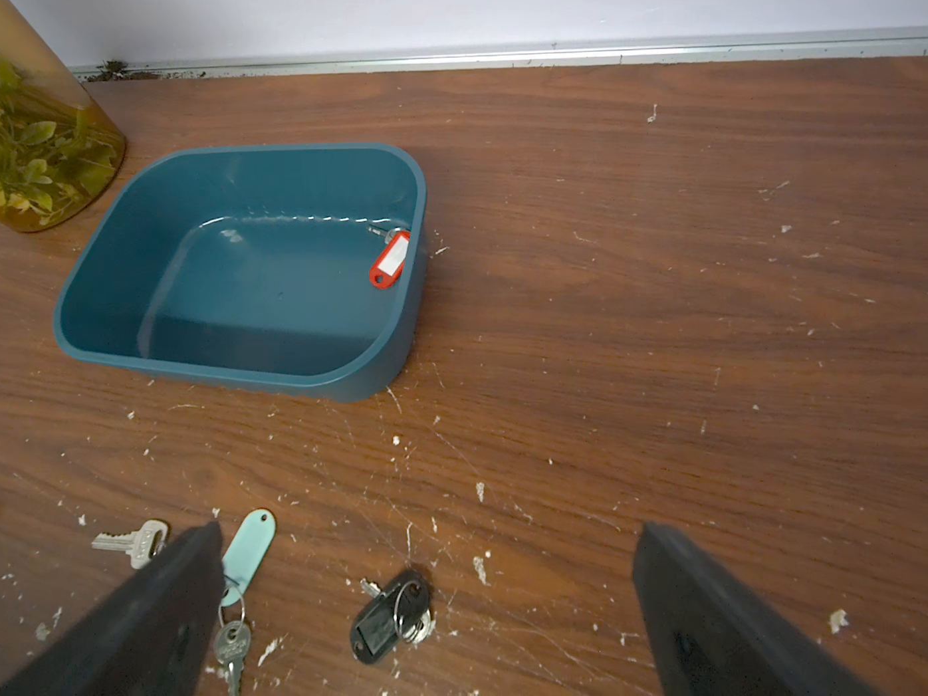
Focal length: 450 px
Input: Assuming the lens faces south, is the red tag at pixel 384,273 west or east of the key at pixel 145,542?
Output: west
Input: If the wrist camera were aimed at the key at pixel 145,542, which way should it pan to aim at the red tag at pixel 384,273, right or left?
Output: right
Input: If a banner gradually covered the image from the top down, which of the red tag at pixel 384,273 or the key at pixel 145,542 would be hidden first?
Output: the red tag
